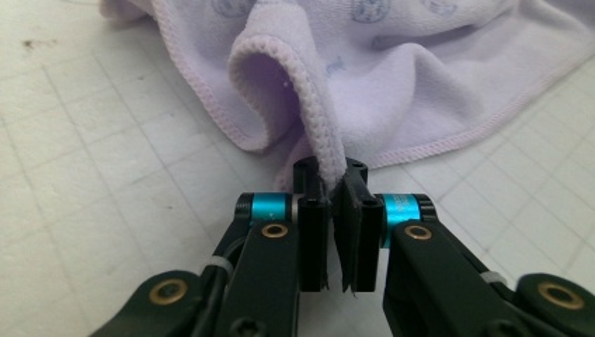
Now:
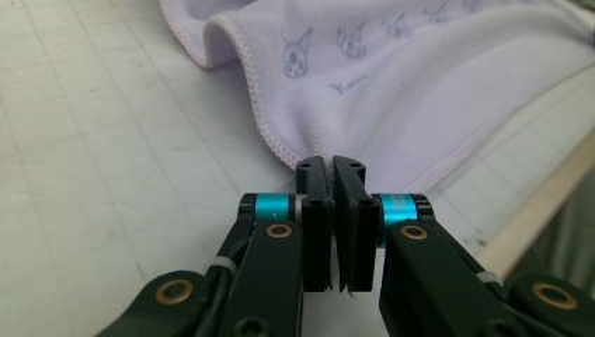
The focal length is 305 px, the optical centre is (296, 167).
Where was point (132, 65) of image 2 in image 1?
[158, 207]
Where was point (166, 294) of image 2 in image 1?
on the gripper
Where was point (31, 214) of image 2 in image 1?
out of view
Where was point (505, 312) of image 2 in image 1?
on the gripper
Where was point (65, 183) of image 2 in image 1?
out of view
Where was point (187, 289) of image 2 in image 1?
on the gripper
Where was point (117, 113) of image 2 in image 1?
hidden
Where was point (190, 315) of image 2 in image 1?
on the gripper
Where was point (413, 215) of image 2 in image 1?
on the gripper
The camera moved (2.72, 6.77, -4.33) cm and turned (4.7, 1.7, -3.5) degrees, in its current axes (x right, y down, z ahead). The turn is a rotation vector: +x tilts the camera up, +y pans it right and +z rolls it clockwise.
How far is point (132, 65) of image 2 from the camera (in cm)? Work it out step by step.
Match in image 1: (158, 207)
Lens distortion: small
With the camera's turn undone = (158, 207) rotated by (-4.7, -1.7, 3.5) degrees = (142, 224)
Shift in y = 224 - 65 = 159 px
Pixels from centre = 224 - 167 = 57 px
Depth = (focal length * move down - pixels from centre * move ahead) / shift = (305 * 6.77 - 57 * (-4.33)) / 159 = (2064.85 - (-246.81)) / 159 = 2311.66 / 159 = 14.5 cm
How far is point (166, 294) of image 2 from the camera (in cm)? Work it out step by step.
Match in image 1: it moves with the camera, so can't triangulate
Depth ~ 5.5 cm
